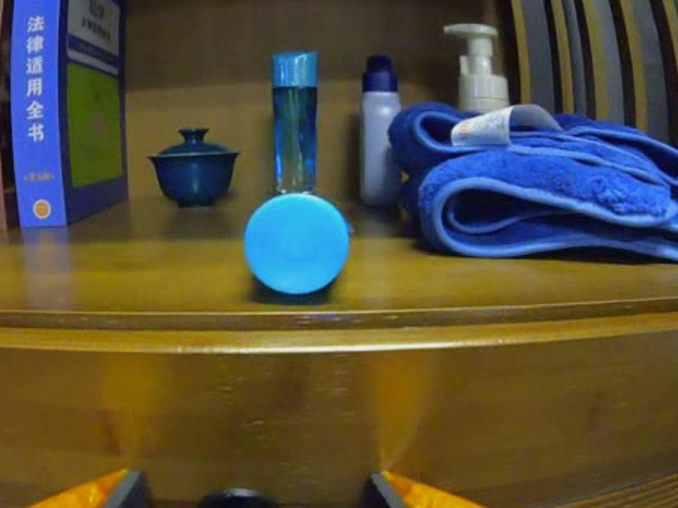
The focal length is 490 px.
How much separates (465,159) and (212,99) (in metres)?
0.344

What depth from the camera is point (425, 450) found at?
135 mm

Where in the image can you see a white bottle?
[380,131]

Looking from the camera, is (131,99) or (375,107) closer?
(375,107)

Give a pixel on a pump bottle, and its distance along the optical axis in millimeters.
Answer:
(480, 71), 388 millimeters

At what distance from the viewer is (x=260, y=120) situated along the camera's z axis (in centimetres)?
47.9

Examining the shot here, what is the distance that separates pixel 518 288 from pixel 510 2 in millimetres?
448

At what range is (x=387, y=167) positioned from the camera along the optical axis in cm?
39.3

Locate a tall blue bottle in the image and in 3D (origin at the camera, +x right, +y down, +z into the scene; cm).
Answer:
[294,122], at (-3.3, -12.4, 38.7)

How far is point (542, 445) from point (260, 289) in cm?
11.3

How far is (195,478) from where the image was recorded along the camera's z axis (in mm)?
128

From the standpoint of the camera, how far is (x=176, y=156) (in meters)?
0.368

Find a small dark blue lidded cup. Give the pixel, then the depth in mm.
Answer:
[194, 167], 376 mm

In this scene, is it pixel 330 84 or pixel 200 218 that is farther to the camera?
pixel 330 84

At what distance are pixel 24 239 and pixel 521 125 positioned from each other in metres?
0.291

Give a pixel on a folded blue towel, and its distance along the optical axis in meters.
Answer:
(567, 186), 0.196 meters

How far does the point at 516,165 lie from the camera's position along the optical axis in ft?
0.662

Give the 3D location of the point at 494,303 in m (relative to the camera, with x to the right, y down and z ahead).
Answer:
(0.050, 0.017, 0.150)

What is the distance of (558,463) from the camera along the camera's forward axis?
144 mm

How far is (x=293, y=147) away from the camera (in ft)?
1.303

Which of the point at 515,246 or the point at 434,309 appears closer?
the point at 434,309

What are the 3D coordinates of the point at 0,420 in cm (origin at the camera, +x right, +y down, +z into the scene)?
(-10.3, 5.8, 11.7)
